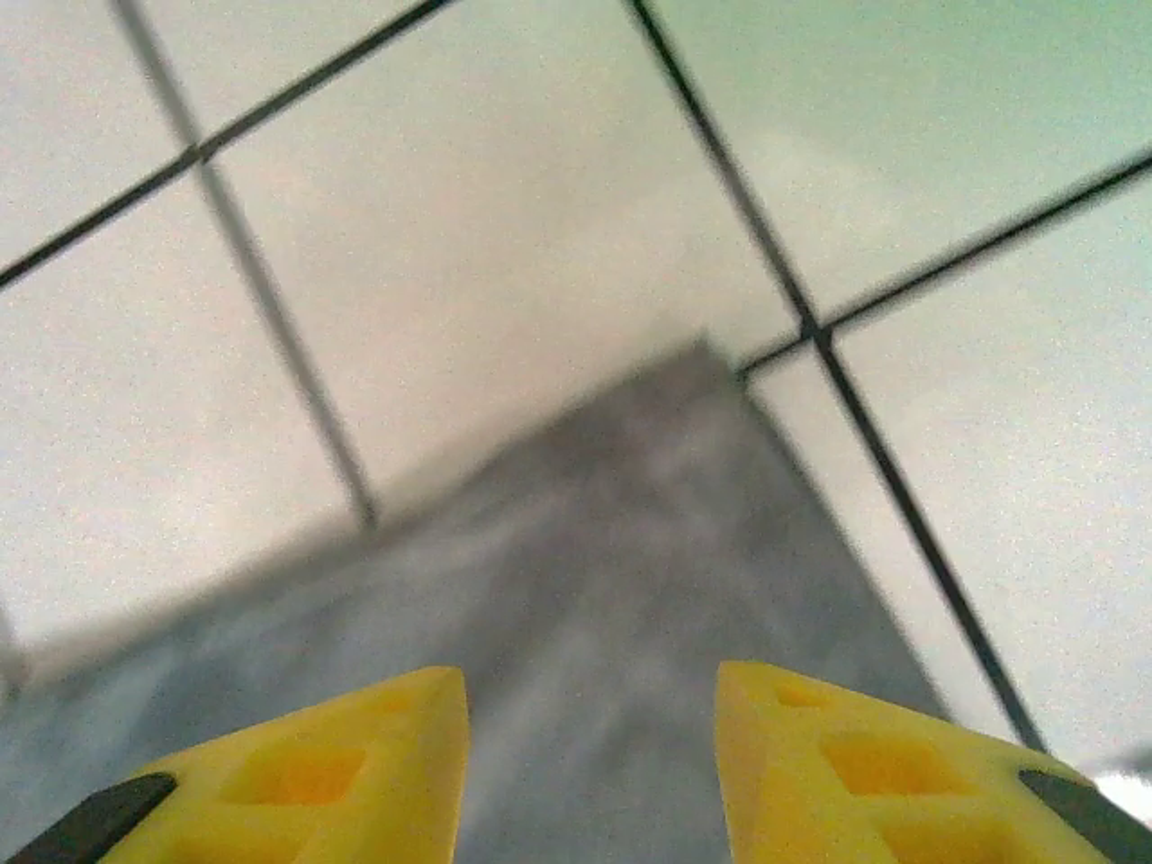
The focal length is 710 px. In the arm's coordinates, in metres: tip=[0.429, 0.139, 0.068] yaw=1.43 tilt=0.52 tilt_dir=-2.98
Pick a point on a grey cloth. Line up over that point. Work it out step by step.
Grey cloth: at (650, 540)
Going straight down, the gripper lands at: (633, 613)
Error right in the image ≈ 0.004 m
Error up in the image ≈ 0.015 m
Image right, in the arm's axes = (cos(yaw), sin(yaw)) = (cos(1.43), sin(1.43)) = (0.140, 0.990)
Image up, in the arm's axes = (-sin(yaw), cos(yaw)) = (-0.990, 0.140)
Move = error right * image right + error up * image up = 0.004 * (0.140, 0.990) + 0.015 * (-0.990, 0.140) = (-0.014, 0.006) m
New position = tip + move = (0.429, 0.139) + (-0.014, 0.006) = (0.415, 0.145) m
Distance to move = sqrt((-0.014)^2 + 0.006^2) = 0.015 m
Lined up to begin with (within 0.02 m)? 0.015 < 0.02, so yes
